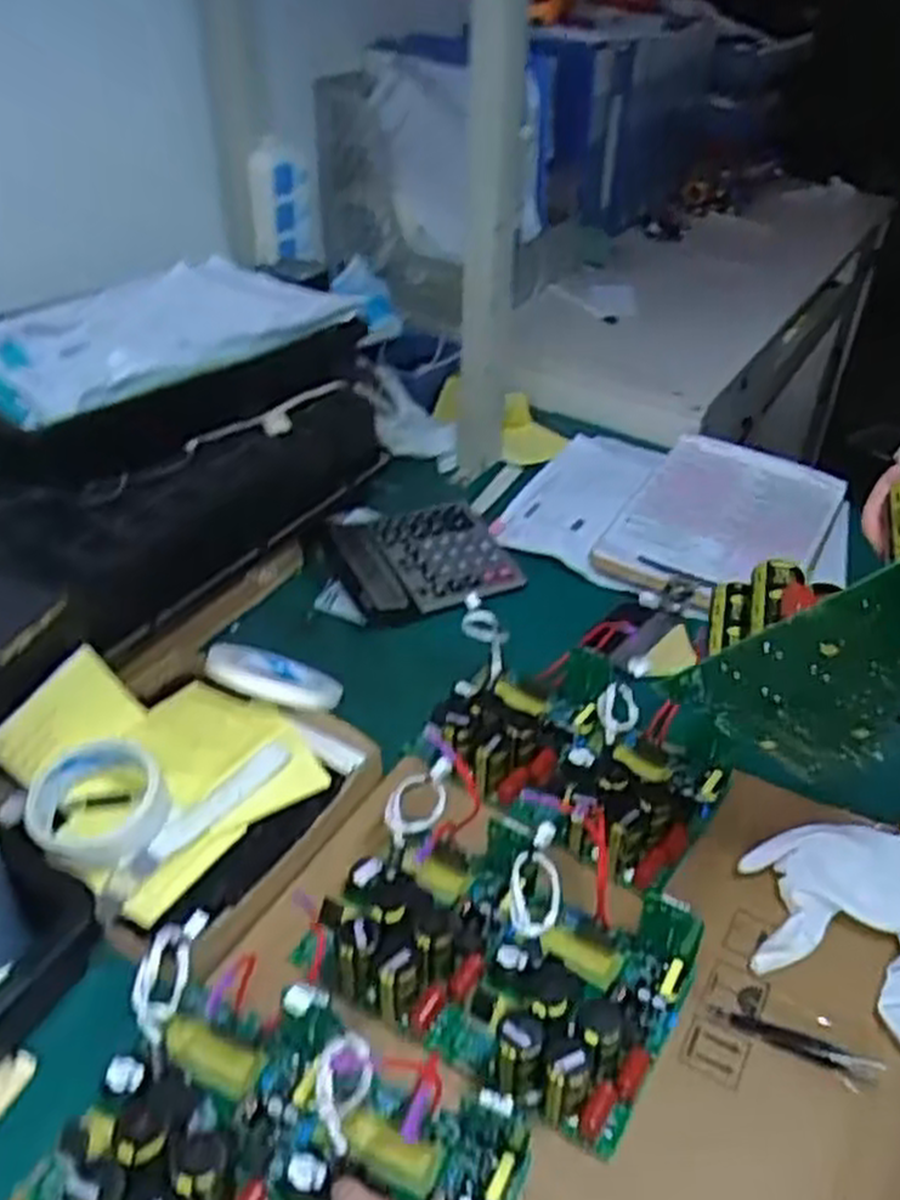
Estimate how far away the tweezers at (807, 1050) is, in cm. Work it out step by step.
Edge pixels: (714, 1008), (879, 1077)
Real span parallel to the image plane ~ 11.6 cm
Span in the image = sqrt((879 - 714)**2 + (1077 - 1008)**2) = 179 px
Focal length ~ 920 px
Depth = focal length * real span / span in the image = 920 * 11.6 / 179 = 59.6 cm
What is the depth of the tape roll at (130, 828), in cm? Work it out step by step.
Edge pixels: (24, 804), (171, 804)
Real span parallel to the image plane ~ 10.3 cm
Span in the image = 171 - 24 = 147 px
Depth = focal length * real span / span in the image = 920 * 10.3 / 147 = 64.5 cm
